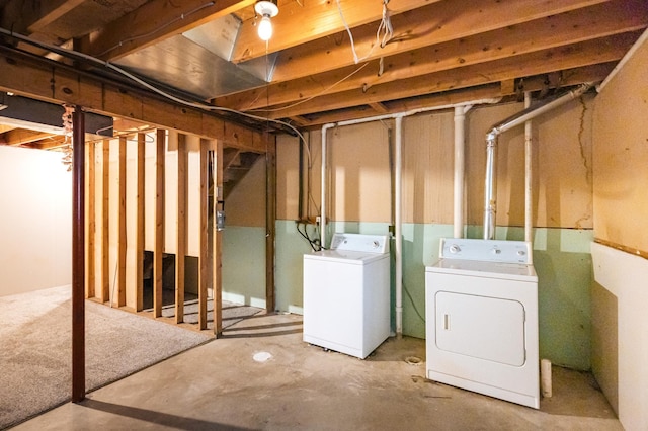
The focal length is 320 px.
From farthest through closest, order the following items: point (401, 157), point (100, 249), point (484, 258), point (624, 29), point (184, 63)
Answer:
point (100, 249), point (401, 157), point (484, 258), point (184, 63), point (624, 29)

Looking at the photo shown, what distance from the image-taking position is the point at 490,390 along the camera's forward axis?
6.84 ft

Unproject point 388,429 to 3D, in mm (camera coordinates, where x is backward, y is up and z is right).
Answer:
(-1810, -1208, 363)

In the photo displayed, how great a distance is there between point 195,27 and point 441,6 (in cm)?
131

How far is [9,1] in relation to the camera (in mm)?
1724

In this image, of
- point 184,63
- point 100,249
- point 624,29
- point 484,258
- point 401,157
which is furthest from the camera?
point 100,249

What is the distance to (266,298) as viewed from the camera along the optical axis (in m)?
3.82

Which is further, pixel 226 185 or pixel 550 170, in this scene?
pixel 226 185

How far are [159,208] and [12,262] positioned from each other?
2832 millimetres

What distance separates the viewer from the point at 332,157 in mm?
3516

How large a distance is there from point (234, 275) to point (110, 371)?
190 centimetres

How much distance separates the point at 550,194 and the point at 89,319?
4627mm

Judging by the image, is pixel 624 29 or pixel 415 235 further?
pixel 415 235

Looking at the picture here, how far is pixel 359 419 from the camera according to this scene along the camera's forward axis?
1893 millimetres

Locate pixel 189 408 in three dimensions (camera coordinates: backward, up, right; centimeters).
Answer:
(-199, -120, -83)

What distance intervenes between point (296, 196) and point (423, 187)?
4.86 ft

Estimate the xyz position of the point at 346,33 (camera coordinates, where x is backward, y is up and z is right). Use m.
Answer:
(-2.01, 1.14, 0.14)

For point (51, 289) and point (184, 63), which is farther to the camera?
point (51, 289)

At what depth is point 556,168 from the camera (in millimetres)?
2537

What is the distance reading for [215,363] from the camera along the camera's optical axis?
2.55 meters

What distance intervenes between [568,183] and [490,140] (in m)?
0.67

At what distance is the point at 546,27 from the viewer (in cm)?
179

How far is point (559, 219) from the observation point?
253 cm
